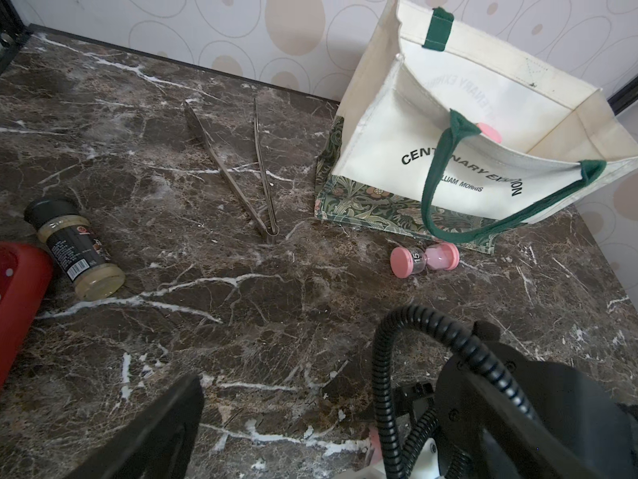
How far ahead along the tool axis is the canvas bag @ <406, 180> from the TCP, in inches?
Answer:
11.0 inches
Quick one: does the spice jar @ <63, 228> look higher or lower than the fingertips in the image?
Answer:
higher
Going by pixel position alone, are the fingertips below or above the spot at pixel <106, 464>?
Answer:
above
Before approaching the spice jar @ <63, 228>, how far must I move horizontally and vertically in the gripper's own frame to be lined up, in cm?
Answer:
26.2 centimeters left, 2.3 centimeters down
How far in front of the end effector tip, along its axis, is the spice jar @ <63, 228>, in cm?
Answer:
17.7 centimeters
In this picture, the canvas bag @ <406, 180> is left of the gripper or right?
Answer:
right
